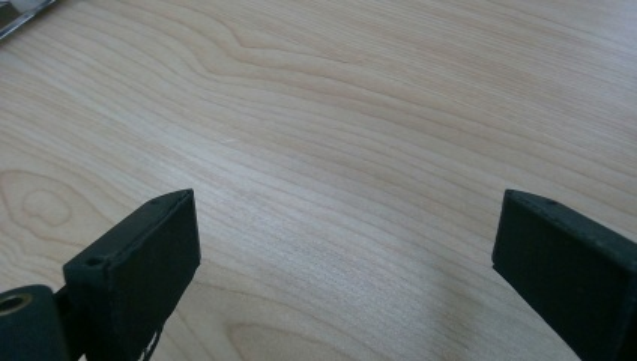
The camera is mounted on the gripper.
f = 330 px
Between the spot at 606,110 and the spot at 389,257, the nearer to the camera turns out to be the spot at 389,257.
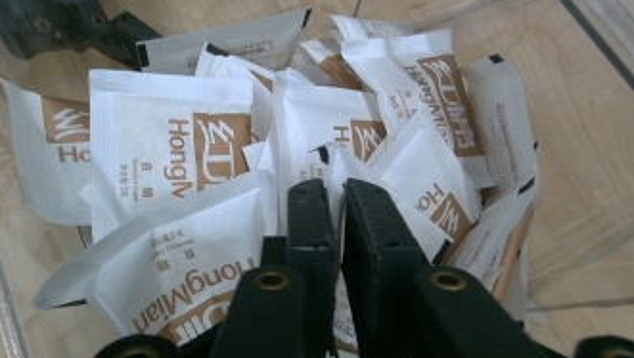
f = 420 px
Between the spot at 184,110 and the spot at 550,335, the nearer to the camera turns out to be the spot at 184,110.
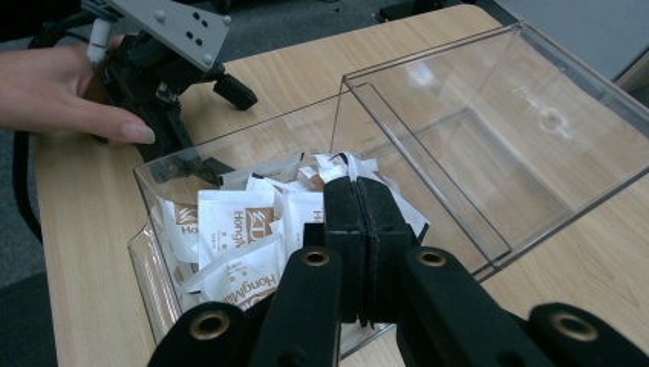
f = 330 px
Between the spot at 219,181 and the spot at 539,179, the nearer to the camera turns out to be the spot at 219,181.
